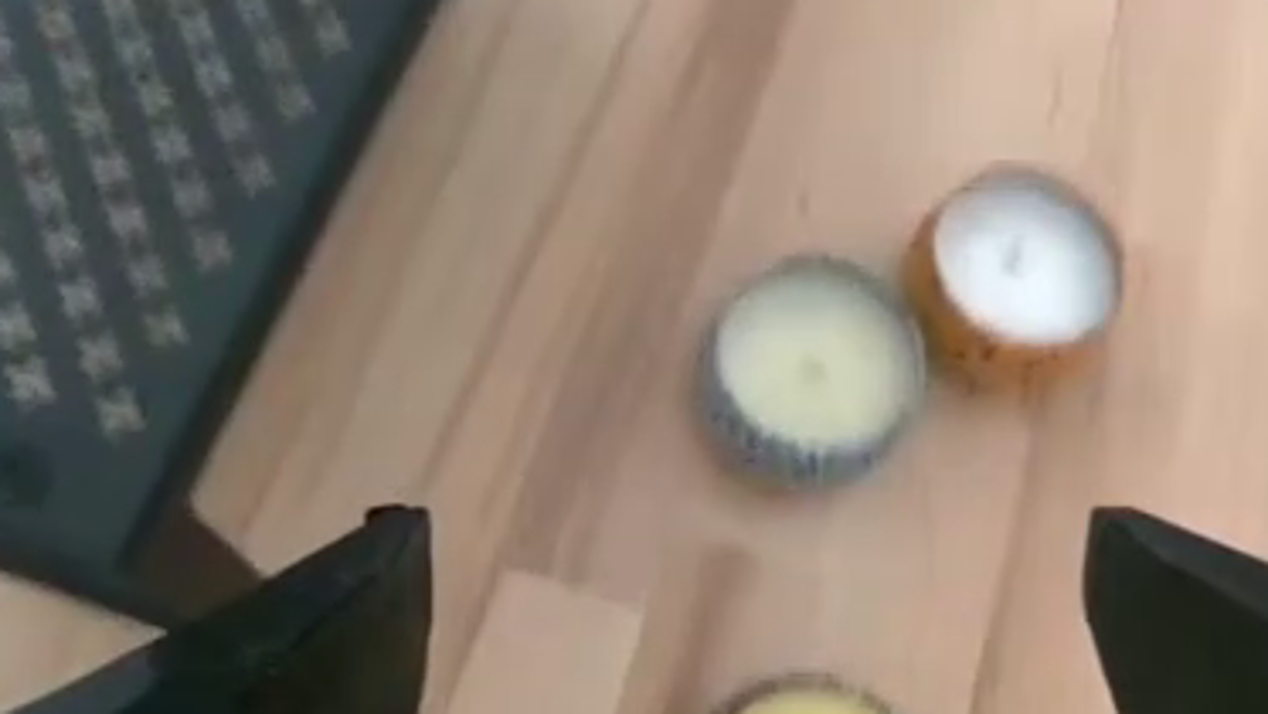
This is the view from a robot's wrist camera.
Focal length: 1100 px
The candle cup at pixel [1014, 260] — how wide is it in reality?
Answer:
6.3 cm
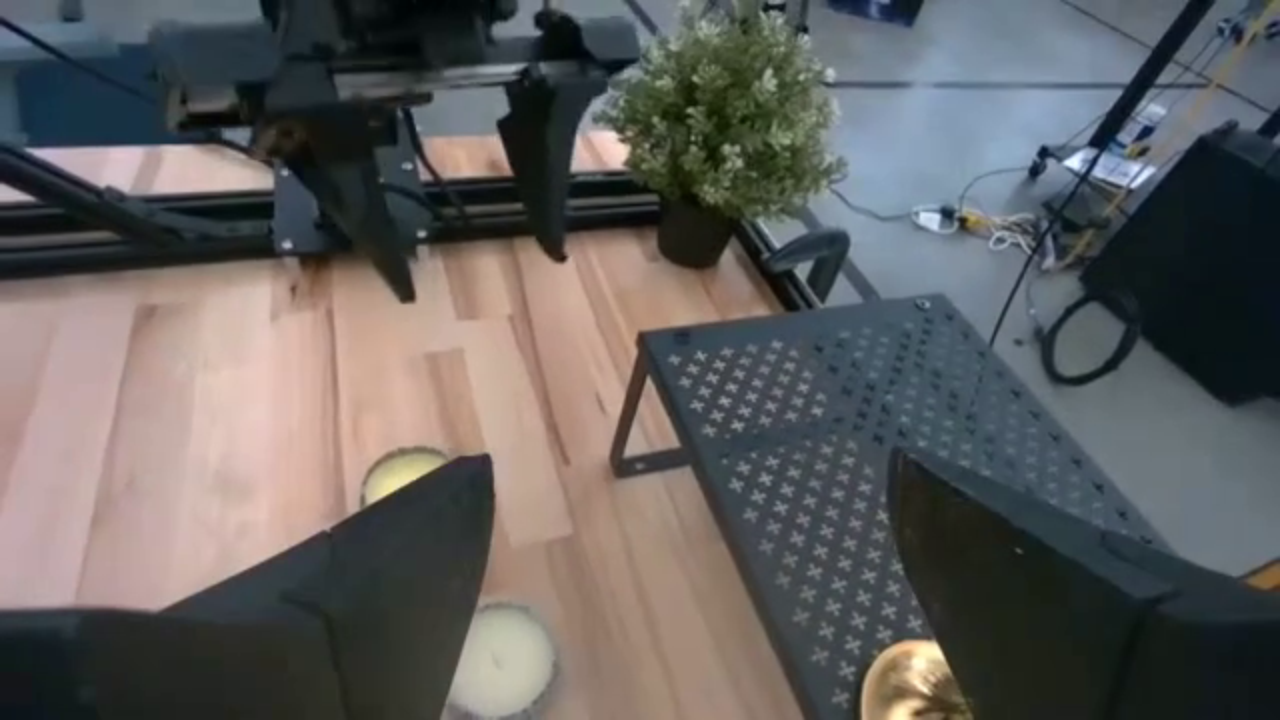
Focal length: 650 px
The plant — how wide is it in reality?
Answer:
17.2 cm
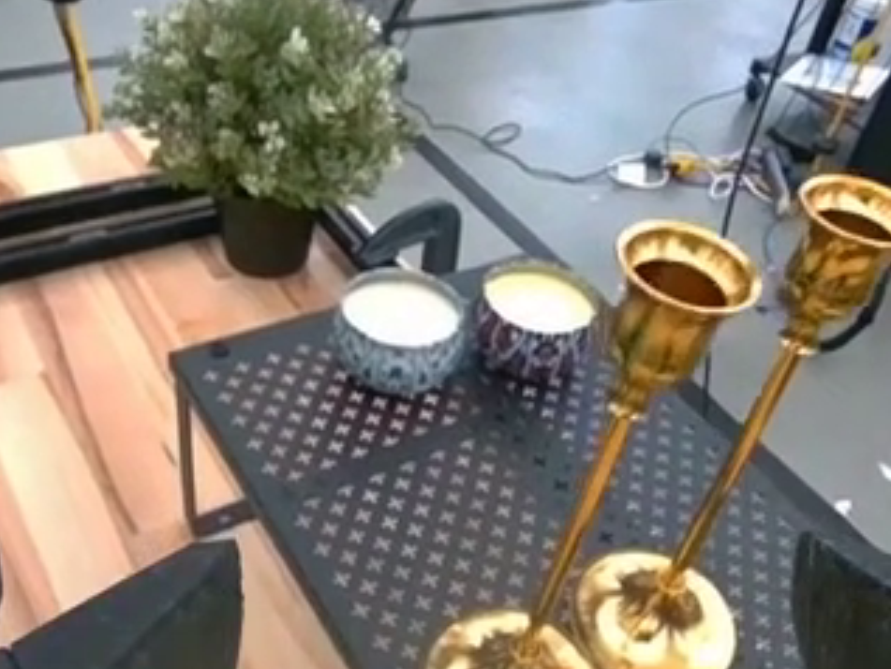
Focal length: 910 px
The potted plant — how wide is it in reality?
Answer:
16.6 cm
